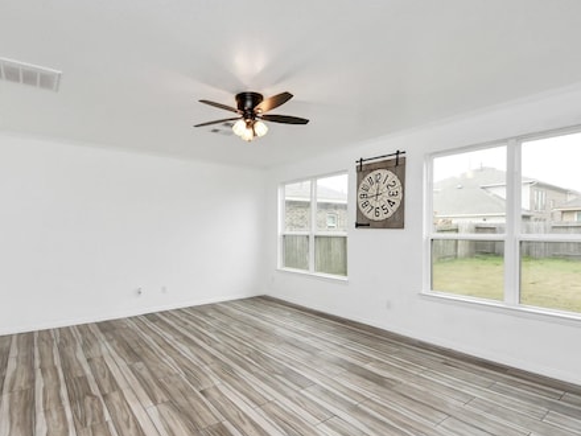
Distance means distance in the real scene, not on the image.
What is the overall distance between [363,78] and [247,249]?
13.3ft

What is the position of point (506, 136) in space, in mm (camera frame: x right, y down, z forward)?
(2131, -790, 3464)

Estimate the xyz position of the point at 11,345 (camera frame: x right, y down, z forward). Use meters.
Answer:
(-3.16, 1.45, 3.25)

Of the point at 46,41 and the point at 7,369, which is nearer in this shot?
the point at 46,41

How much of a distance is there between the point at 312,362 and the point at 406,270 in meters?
1.76

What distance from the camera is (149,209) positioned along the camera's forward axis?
192 inches

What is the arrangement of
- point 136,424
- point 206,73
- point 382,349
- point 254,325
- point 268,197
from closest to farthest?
point 136,424 → point 206,73 → point 382,349 → point 254,325 → point 268,197

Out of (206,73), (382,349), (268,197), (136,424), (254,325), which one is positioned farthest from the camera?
(268,197)

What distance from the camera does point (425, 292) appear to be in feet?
12.9

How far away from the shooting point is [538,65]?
267 cm

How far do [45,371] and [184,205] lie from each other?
3103 millimetres

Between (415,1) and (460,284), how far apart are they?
298 centimetres

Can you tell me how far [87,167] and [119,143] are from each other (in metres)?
0.57

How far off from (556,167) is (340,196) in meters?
2.61

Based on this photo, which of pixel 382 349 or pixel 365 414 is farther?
pixel 382 349

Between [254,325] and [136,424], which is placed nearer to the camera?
[136,424]

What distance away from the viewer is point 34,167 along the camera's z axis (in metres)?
3.92

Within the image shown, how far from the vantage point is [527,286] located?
3.32 m

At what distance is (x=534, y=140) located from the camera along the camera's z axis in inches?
134

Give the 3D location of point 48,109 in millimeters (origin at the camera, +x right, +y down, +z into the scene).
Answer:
(-2487, -1101, 3133)

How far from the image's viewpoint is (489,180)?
3665 mm

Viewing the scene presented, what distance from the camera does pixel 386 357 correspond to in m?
3.34

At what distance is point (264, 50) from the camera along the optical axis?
229 cm
